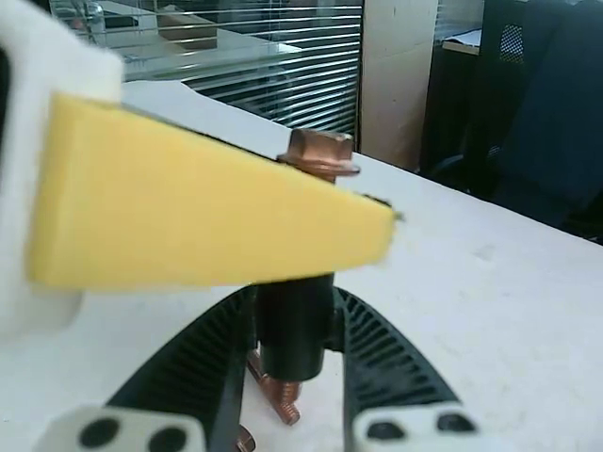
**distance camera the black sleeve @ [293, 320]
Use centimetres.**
11.7 centimetres

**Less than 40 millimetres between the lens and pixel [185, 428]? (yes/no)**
No

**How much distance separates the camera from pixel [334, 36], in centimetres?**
120.6 centimetres

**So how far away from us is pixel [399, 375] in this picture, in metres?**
0.091 metres

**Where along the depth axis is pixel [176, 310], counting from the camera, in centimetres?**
28.9 centimetres

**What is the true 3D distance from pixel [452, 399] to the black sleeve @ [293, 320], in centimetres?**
4.7 centimetres

